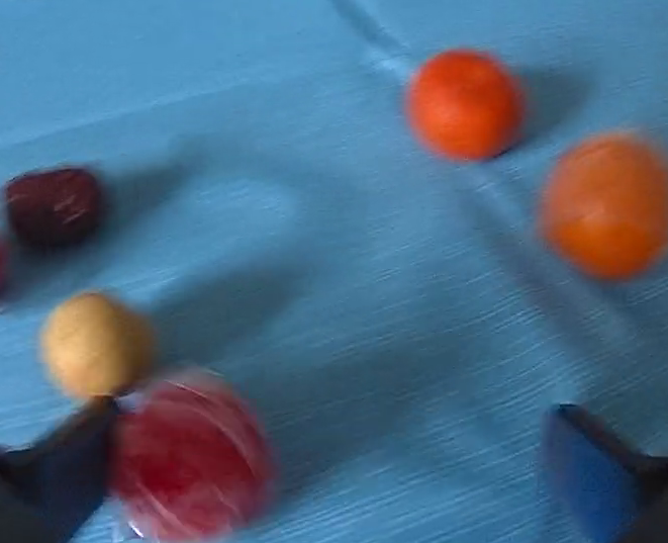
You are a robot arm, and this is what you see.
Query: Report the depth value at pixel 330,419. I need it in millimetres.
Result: 162
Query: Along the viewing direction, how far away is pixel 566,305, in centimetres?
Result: 18.4
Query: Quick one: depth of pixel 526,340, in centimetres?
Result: 17.6
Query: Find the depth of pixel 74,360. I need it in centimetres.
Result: 15.5
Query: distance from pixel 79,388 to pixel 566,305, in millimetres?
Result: 118
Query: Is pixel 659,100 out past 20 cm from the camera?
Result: Yes
